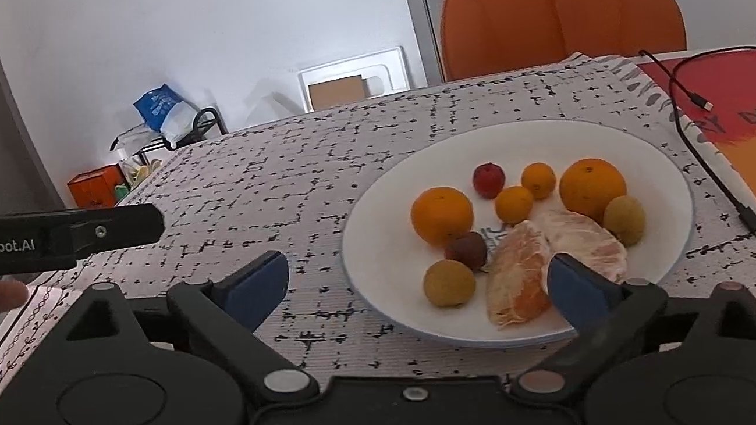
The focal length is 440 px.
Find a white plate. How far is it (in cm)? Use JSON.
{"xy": [380, 217], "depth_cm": 28.1}
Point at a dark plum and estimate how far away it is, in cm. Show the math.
Pixel: (466, 249)
Opposite edges: (452, 241), (487, 257)
Size in the image = sqrt((487 - 452)^2 + (257 - 241)^2) = 38 px
Physical size ≈ 2.2 cm
Depth = focal length * physical size / size in the image = 440 * 2.2 / 38 = 25.5 cm
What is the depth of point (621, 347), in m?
0.063
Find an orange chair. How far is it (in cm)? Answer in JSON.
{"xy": [561, 14], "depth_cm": 78.0}
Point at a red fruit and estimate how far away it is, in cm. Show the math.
Pixel: (488, 178)
Opposite edges: (488, 163), (488, 199)
Size in the image = 199 - 163 = 36 px
Physical size ≈ 2.6 cm
Depth = focal length * physical size / size in the image = 440 * 2.6 / 36 = 31.8 cm
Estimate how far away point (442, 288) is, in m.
0.219
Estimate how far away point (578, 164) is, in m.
0.257
